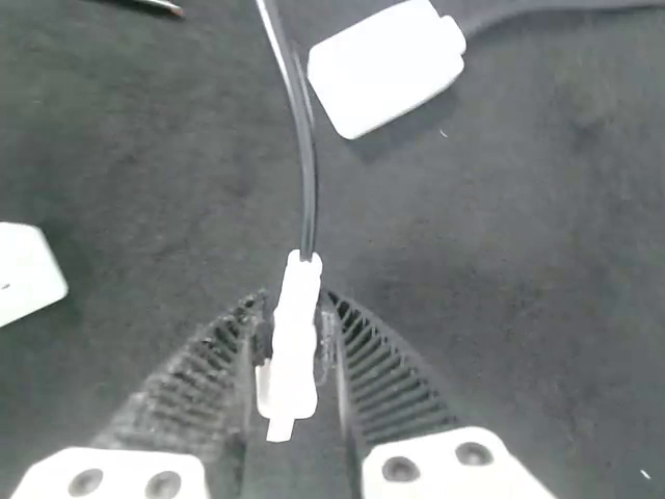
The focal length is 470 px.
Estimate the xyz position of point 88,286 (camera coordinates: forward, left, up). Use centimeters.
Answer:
(17.5, 8.8, -1.6)

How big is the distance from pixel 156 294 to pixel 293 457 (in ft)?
0.263

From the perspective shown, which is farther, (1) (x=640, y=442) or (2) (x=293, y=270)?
(1) (x=640, y=442)

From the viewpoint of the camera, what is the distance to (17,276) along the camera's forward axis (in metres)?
0.158

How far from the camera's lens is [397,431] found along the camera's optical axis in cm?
8.3

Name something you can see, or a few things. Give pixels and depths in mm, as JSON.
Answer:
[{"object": "white plug", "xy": [287, 379], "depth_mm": 122}]

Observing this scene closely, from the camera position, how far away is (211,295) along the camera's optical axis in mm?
178

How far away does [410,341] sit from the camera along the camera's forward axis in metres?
0.182

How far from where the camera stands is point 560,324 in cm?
18.5

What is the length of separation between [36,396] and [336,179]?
13.7 cm

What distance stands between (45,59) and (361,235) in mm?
134

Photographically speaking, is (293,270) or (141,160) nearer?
(293,270)

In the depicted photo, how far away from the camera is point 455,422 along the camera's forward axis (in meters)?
0.087

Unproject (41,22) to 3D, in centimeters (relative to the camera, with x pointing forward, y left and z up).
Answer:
(17.5, 10.6, 8.2)

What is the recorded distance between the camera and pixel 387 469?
7.5 centimetres

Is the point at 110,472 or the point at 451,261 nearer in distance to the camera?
the point at 110,472

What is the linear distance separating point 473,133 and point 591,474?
0.464 feet

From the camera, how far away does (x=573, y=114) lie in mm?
187
